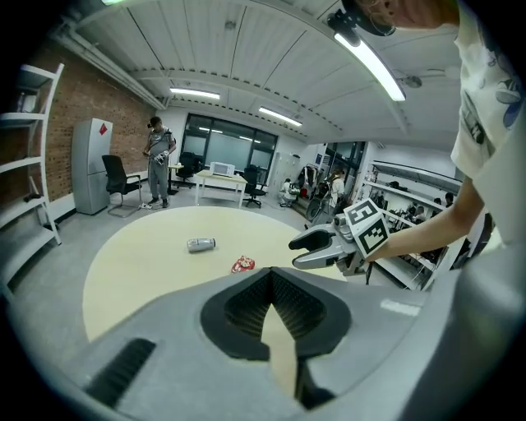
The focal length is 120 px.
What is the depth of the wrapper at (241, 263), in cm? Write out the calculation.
True size ≈ 7.2 cm
Edges: (233, 265), (254, 261)
Apparent size = sqrt((254 - 233)^2 + (265 - 261)^2) = 21 px
Distance from the camera = focal length * true size / apparent size = 120 * 7.2 / 21 = 41.1 cm
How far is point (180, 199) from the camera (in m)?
2.620
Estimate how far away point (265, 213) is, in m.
3.191
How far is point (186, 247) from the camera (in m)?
0.409
